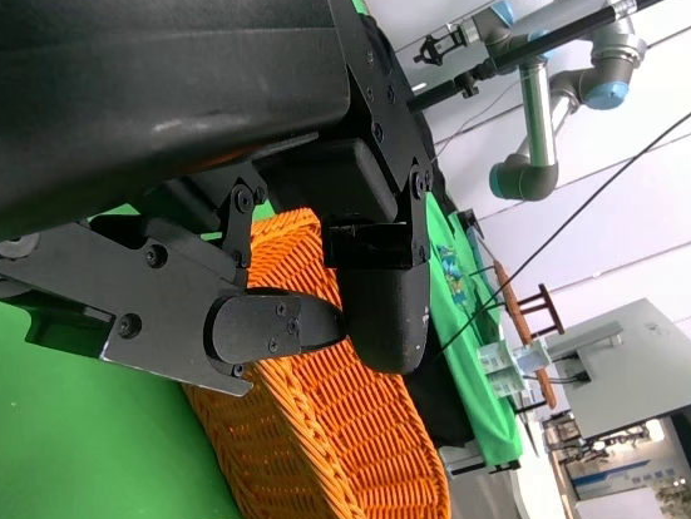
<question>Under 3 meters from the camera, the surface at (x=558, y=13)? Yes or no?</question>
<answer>yes</answer>
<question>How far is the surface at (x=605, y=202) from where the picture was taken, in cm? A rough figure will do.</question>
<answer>Roughly 181 centimeters.</answer>
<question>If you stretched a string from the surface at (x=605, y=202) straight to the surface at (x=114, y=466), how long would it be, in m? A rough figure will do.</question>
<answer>They're about 1.92 meters apart.</answer>
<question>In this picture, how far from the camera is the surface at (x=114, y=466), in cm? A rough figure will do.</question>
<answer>Depth: 26 centimeters.</answer>
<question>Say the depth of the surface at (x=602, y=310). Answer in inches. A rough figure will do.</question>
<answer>Its depth is about 75 inches.</answer>
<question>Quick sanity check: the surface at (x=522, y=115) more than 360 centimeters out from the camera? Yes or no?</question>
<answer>no</answer>
